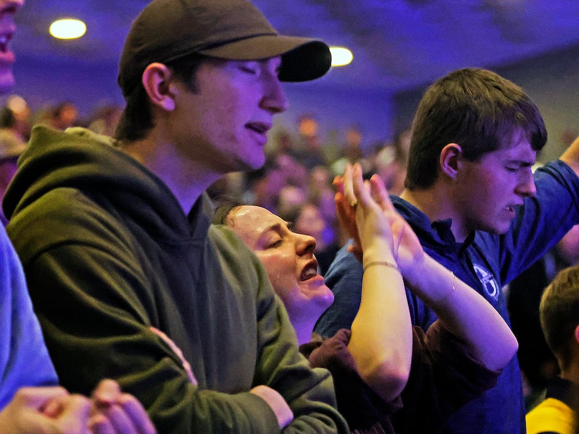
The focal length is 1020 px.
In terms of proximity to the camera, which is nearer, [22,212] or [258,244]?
[22,212]

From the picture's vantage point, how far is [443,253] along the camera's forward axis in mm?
2263

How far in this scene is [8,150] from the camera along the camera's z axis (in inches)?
139

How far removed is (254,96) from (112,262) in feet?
1.28

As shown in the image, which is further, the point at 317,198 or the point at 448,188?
the point at 317,198

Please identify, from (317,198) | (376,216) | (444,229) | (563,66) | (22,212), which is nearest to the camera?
(22,212)

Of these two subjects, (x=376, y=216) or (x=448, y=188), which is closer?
(x=376, y=216)

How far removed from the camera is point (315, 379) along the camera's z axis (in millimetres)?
1614

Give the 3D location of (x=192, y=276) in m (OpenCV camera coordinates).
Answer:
(-0.15, 0.09, 1.57)

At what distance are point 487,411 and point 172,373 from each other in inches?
38.0

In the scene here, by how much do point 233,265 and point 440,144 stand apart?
0.85 meters

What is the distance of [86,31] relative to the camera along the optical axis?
36.8 ft

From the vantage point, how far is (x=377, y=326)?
178 centimetres

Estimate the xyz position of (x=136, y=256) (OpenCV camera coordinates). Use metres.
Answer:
(-0.23, 0.06, 1.51)

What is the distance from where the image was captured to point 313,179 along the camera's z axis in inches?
379

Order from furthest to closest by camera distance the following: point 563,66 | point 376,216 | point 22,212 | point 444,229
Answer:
point 563,66
point 444,229
point 376,216
point 22,212

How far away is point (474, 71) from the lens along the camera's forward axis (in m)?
2.48

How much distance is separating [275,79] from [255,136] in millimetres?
109

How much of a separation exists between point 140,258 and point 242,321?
205mm

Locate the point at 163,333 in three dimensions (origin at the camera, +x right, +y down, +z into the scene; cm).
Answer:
(-18, 17, 148)

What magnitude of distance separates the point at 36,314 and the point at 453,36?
1049 centimetres

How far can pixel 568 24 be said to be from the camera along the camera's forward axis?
36.7 feet

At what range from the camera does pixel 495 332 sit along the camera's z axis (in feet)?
6.62
